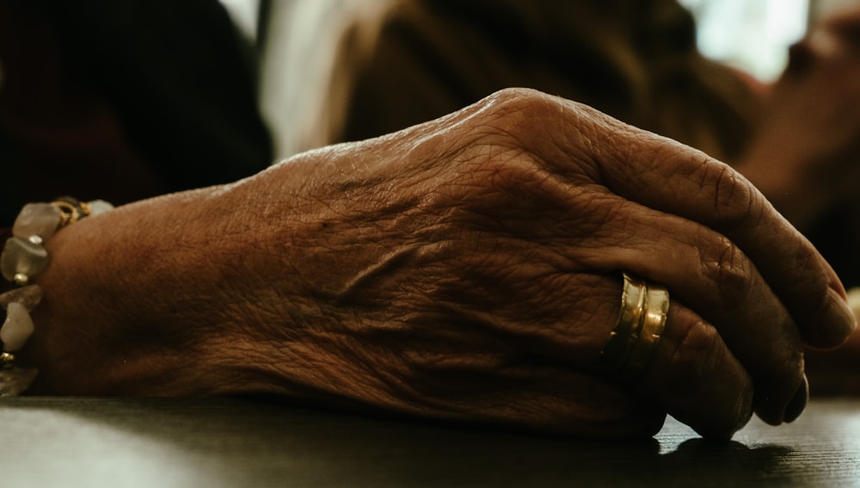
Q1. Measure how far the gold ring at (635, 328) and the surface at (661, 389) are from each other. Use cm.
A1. 1.5 cm

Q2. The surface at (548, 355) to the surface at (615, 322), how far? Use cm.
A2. 1.7 cm

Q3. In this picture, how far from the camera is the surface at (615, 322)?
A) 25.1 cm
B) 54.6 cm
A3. A

